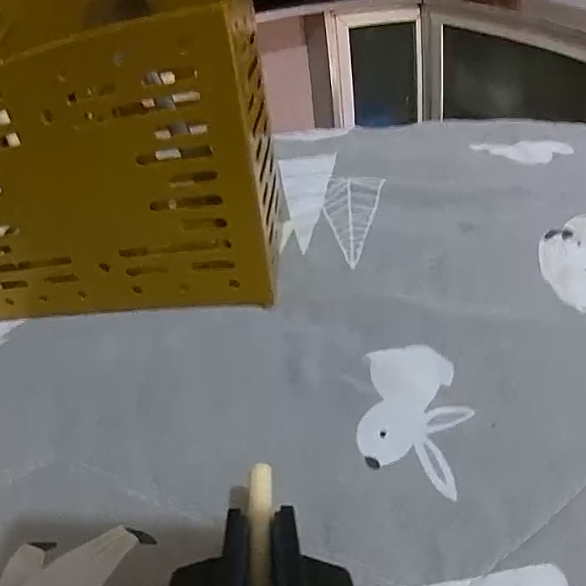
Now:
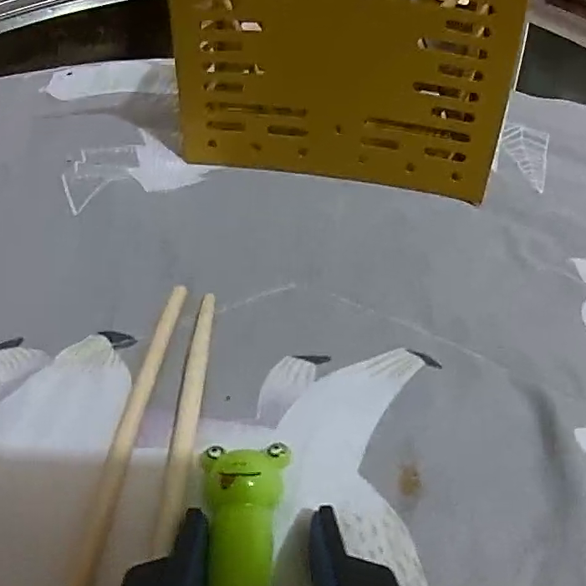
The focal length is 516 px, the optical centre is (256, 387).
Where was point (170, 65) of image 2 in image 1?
hidden
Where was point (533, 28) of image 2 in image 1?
[449, 29]
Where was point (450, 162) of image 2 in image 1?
[221, 271]
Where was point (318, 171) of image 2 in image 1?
[103, 309]
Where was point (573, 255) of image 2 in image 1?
[374, 347]
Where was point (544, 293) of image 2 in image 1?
[315, 415]
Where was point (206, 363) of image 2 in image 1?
out of view
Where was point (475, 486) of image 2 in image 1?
out of view
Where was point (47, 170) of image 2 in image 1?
out of view
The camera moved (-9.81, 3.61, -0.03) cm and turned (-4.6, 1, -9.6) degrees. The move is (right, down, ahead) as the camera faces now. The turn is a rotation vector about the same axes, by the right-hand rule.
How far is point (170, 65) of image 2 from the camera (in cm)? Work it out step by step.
Same point in image 1: hidden, so can't triangulate
Depth by eye ≈ 31.3 cm
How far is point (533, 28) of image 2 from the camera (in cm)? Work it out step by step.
Same point in image 1: (449, 29)
Lens distortion: too large to triangulate
Depth by eye ≈ 95.9 cm
